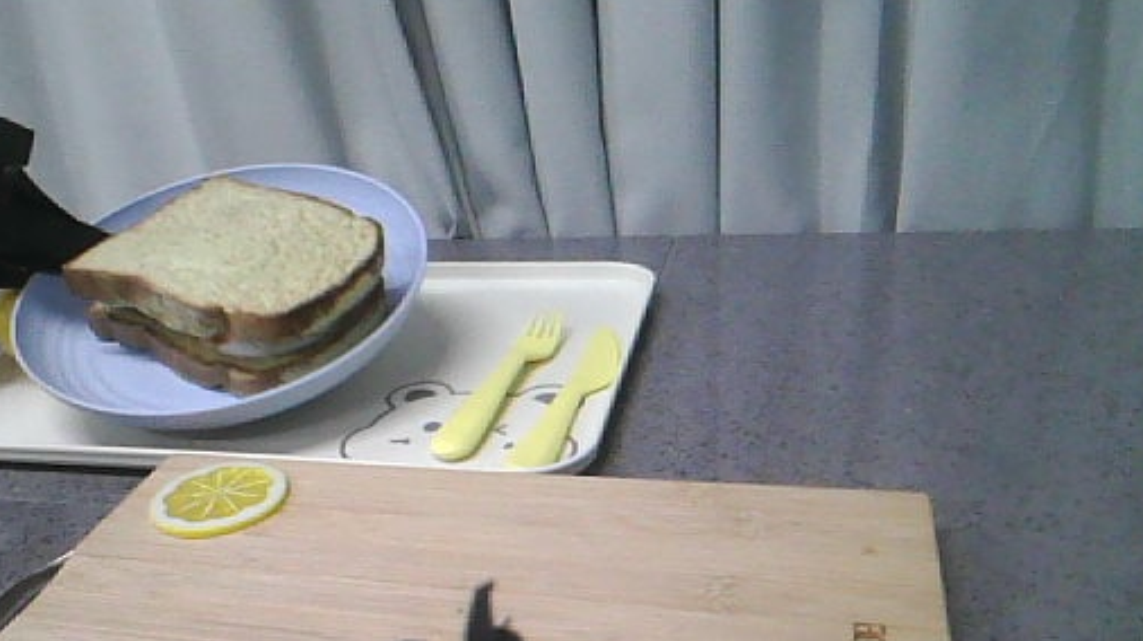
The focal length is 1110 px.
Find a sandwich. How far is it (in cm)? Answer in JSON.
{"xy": [247, 285], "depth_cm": 54.3}
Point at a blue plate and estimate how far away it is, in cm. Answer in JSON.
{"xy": [107, 378], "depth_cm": 59.8}
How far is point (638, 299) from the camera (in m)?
0.659
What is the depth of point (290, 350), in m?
0.536
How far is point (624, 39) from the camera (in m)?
0.725
